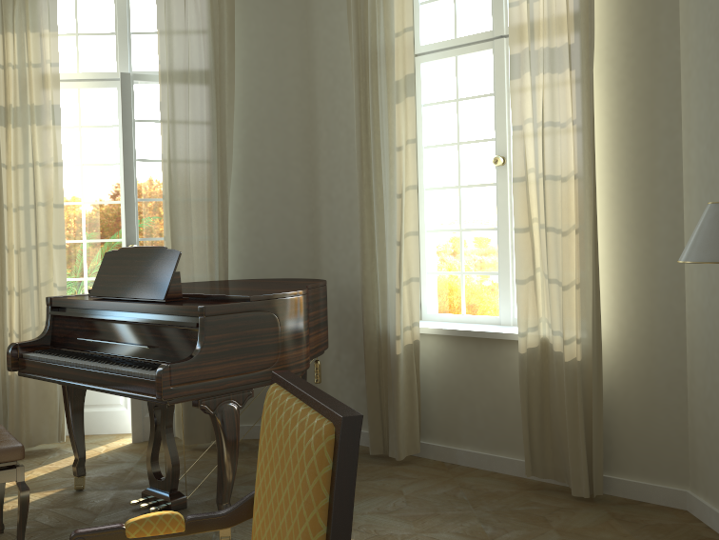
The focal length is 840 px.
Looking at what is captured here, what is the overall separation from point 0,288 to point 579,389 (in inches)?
157

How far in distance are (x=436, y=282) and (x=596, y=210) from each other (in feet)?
5.07

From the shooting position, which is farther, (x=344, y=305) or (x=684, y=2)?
(x=344, y=305)

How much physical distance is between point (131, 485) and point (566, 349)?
8.80 ft

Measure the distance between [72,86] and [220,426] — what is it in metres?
3.50

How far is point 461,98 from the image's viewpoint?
221 inches

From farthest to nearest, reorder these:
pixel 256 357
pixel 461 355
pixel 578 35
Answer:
pixel 461 355, pixel 578 35, pixel 256 357

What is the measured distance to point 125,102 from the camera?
6.04 meters

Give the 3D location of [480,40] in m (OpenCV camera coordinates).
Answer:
(0.79, -1.49, 5.49)

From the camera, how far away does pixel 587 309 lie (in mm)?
4580

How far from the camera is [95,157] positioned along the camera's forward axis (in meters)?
6.36

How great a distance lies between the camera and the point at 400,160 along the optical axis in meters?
5.27

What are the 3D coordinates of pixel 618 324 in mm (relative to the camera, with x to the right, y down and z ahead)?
(1409, 294, 4637)

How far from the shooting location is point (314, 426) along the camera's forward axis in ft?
6.13

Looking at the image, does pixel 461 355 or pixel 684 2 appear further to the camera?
pixel 461 355

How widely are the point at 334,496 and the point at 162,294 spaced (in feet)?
8.80

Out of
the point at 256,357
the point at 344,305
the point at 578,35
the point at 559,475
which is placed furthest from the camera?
the point at 344,305

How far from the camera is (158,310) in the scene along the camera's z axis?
4.16 m

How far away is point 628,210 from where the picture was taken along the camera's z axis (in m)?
4.57

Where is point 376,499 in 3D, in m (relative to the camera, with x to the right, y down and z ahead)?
(0.09, 1.27, 4.71)

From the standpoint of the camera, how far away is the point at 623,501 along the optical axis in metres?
4.59

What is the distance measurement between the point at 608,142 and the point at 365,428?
257 centimetres

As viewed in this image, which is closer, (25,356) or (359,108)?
(25,356)
